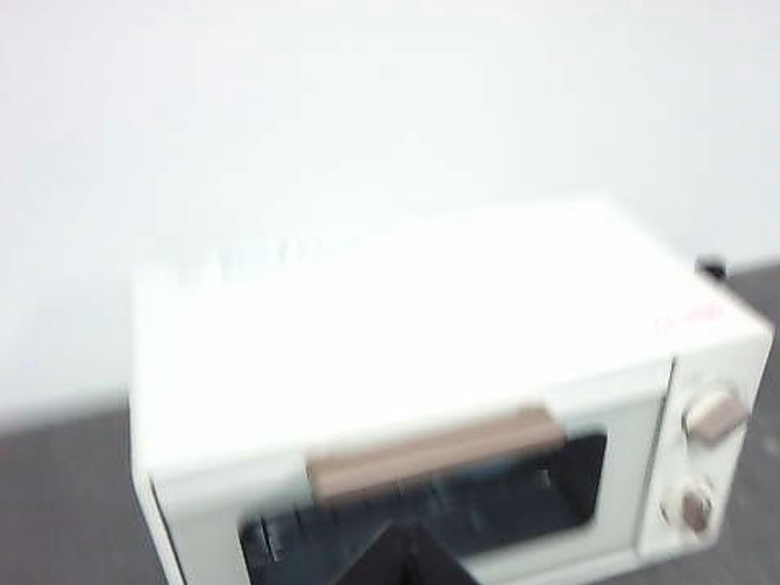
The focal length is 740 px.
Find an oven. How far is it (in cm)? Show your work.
Pixel: (442, 419)
Edges: (134, 489), (773, 328)
Span in pixels = √((773 − 134)² + (489 − 328)²) = 659 px
Physical span ≈ 35.9 cm
Depth = focal length × physical span ÷ span in pixels = 740 × 35.9 ÷ 659 = 40.3 cm
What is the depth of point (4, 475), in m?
0.664
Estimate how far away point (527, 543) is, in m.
0.488
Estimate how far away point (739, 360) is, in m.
0.432
